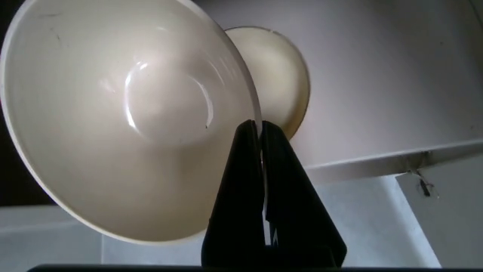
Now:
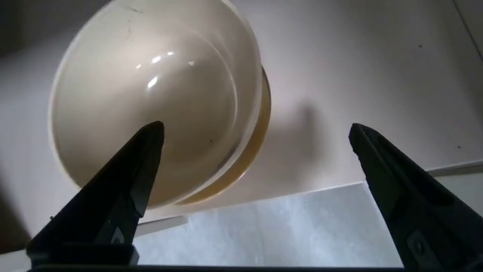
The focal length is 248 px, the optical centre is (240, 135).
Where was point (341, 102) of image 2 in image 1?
[371, 92]
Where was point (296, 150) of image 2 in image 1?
[330, 133]
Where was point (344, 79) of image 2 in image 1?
[375, 73]
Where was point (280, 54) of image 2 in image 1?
[318, 50]
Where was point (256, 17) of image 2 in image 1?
[298, 18]
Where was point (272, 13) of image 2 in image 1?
[313, 15]
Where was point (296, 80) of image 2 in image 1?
[332, 73]
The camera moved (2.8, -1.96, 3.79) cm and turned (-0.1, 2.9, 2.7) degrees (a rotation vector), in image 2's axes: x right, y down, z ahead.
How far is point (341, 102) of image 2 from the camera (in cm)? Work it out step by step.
Same point in image 1: (371, 92)
Lens distortion: small
Corrected for the turn = (371, 92) rotated by (0.1, -2.9, -2.7) degrees = (353, 87)
Disparity in y = 87 − 102 = -15 px
Pixels from centre = 87 − 135 = -48 px
Depth = (focal length × move down − pixels from centre × move ahead) / disparity = (248 × (-1.96) − (-48) × 3.79) / (-15) = (-486.08 − (-181.92)) / (-15) = -304.16 / (-15) = 20.3 cm
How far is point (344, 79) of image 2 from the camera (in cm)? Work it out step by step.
Same point in image 1: (375, 73)
Lens distortion: small
Corrected for the turn = (375, 73) rotated by (0.1, -2.9, -2.7) degrees = (356, 68)
Disparity in x = 356 − 344 = 12 px
Pixels from centre = 356 − 240 = 116 px
Depth = (focal length × move right − pixels from centre × move ahead) / disparity = (248 × 2.8 − 116 × 3.79) / 12 = (694.4 − 439.64) / 12 = 254.76 / 12 = 21.2 cm
